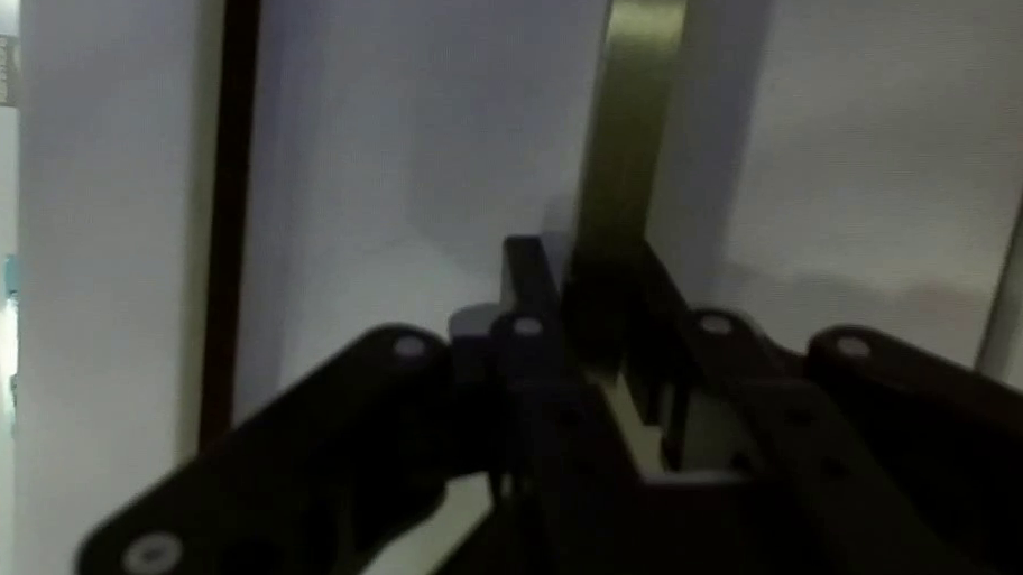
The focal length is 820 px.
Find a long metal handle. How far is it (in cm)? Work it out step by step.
Location: (646, 50)
Edges: (607, 23), (681, 37)
Span in pixels = √((681 - 607)² + (37 - 23)²) = 75 px
Actual span ≈ 1.3 cm
Depth = focal length × actual span / span in pixels = 820 × 1.3 / 75 = 14.2 cm
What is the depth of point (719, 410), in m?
0.105
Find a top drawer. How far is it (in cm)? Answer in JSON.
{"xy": [416, 73], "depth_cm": 16.4}
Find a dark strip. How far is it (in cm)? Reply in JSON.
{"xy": [242, 105], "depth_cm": 16.6}
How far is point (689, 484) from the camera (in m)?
0.095
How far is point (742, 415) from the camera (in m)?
0.098
